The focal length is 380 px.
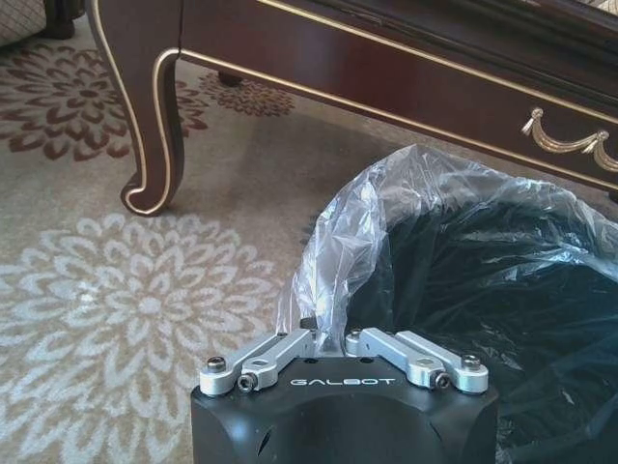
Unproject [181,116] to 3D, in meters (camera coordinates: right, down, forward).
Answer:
(-0.340, -0.319, 0.997)

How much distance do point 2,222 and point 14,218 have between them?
0.69 inches

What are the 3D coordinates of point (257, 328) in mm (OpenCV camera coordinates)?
(-83, 143, 599)

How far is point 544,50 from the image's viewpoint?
1.554ft

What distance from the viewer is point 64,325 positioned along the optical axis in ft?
1.68

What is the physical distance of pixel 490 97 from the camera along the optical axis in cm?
52.6

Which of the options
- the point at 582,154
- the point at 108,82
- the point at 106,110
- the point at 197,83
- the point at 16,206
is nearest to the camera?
the point at 582,154

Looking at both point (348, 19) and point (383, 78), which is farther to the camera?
point (383, 78)

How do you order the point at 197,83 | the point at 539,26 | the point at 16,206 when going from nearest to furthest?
the point at 539,26
the point at 16,206
the point at 197,83

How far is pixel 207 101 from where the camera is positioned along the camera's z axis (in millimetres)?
1097

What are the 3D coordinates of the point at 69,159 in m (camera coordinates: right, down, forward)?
(-0.483, -0.157, 0.755)

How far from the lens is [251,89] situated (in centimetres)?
125.4

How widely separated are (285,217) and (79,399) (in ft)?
1.61

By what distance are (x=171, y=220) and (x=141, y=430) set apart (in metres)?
0.38

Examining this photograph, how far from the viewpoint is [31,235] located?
1.974 ft

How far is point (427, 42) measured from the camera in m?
0.48

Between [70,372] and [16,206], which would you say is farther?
[16,206]

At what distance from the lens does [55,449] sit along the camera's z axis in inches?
16.28

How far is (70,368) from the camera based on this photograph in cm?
47.6

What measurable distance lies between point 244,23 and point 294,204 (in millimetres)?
432

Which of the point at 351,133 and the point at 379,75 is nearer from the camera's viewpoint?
the point at 379,75

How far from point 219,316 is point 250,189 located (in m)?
0.35

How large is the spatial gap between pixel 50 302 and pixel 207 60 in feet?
1.32
